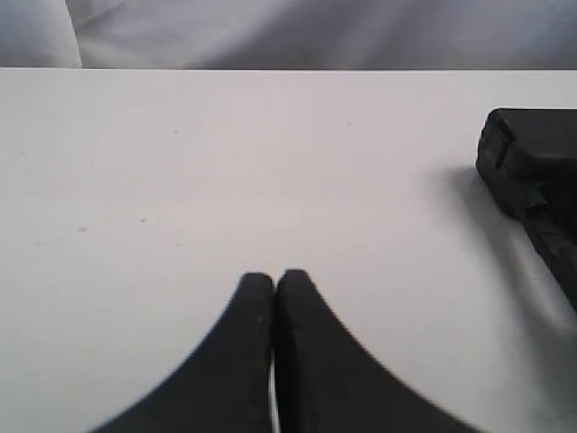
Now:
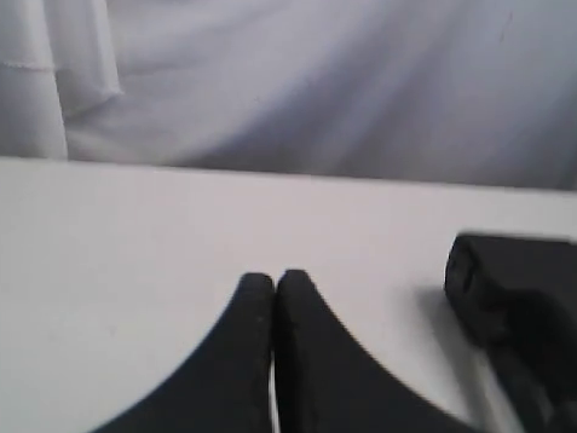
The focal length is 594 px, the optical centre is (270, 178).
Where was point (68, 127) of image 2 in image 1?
[79, 36]
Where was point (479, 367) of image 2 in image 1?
[514, 237]
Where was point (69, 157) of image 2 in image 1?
[82, 66]
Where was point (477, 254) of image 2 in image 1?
[510, 129]
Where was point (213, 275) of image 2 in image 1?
[235, 167]
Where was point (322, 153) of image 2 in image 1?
[344, 49]
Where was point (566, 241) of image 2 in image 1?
out of view
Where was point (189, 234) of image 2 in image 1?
[208, 130]
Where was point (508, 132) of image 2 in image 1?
[543, 13]
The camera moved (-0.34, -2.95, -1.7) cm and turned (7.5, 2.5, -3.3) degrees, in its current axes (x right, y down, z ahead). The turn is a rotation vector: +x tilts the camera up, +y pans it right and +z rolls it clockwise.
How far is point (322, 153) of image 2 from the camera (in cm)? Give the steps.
In image 1: (344, 49)
Lens distortion: small
Corrected for the turn = (344, 49) rotated by (-7.5, -2.5, 3.3) degrees = (322, 133)
Parallax in y = 133 - 153 = -20 px
Pixels from centre = 133 - 178 = -45 px
Depth = (focal length × move down - pixels from centre × move ahead) / parallax = (594 × (-2.95) - (-45) × (-1.7)) / (-20) = (-1752.3 - 76.5) / (-20) = -1828.8 / (-20) = 91.4 cm
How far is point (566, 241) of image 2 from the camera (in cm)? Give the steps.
In image 1: out of view, so can't triangulate
Estimated depth ≈ 49.9 cm
